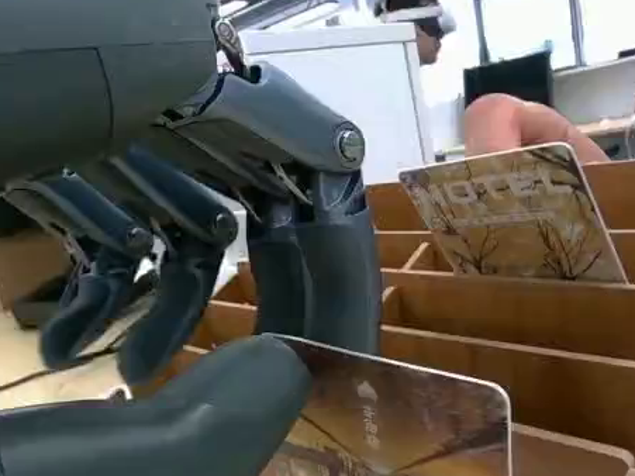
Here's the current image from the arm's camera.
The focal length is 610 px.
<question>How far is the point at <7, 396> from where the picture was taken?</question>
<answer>about 46.1 cm</answer>
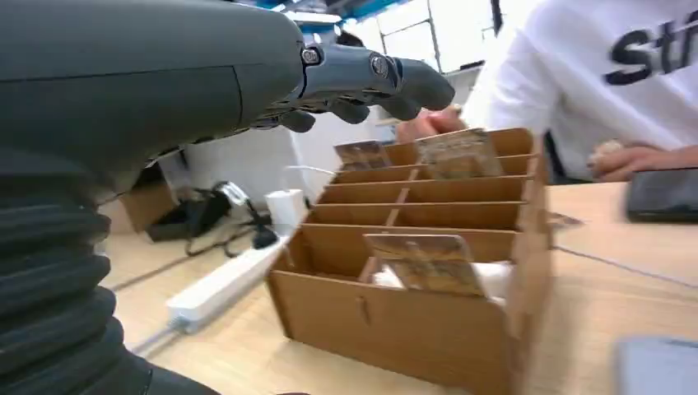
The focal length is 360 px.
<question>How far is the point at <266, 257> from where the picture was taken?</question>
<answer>about 43.3 cm</answer>
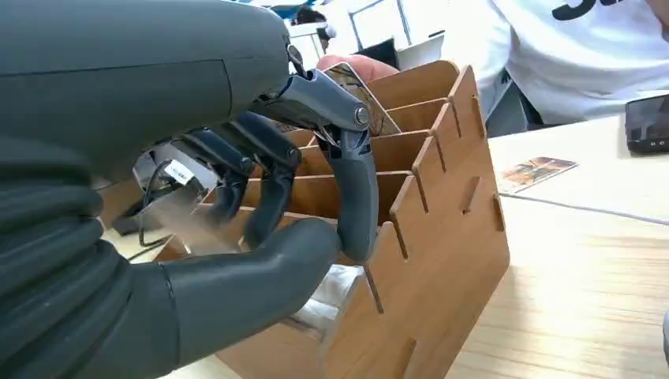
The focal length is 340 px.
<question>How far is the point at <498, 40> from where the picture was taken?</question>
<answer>about 57.6 cm</answer>
